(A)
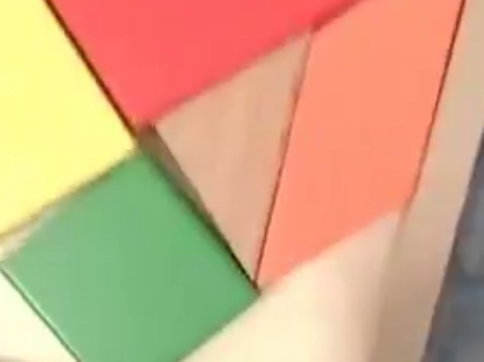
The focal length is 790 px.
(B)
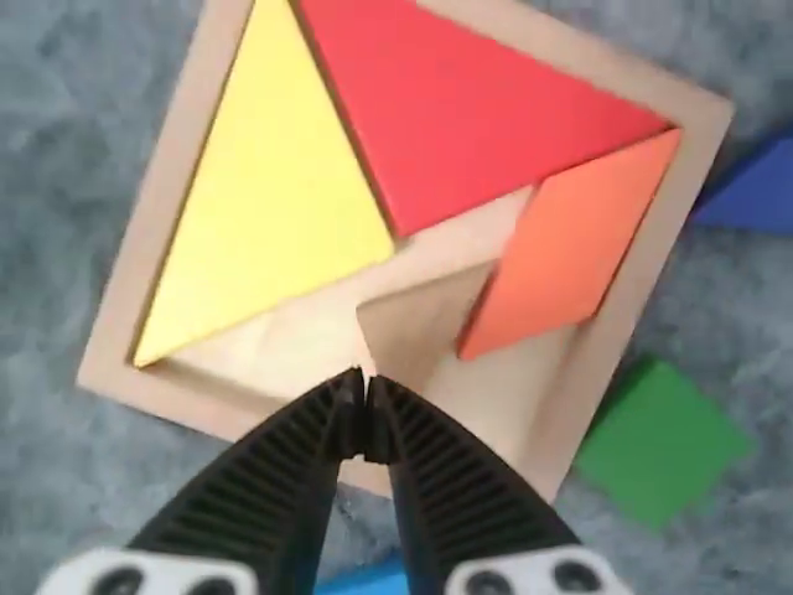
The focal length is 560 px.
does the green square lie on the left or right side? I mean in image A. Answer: Left
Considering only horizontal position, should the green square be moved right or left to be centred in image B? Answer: Left
